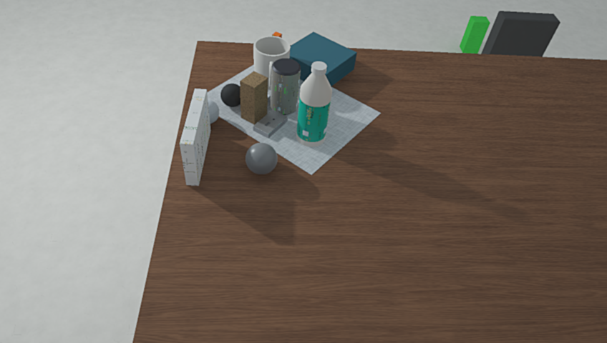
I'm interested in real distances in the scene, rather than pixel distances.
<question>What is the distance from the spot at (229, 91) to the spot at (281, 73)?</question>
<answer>139 millimetres</answer>
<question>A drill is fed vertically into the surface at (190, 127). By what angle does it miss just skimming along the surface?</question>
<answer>90°</answer>
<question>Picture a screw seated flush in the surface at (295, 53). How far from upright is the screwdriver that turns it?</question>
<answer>1°</answer>
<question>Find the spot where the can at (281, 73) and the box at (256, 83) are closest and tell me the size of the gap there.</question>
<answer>17 millimetres</answer>
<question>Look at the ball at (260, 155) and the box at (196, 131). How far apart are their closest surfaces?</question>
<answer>91 millimetres</answer>
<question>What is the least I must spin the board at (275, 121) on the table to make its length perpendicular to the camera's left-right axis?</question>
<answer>29°</answer>
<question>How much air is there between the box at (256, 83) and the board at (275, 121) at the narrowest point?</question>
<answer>8 millimetres</answer>
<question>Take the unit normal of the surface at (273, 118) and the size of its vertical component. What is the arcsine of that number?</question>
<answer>89°</answer>
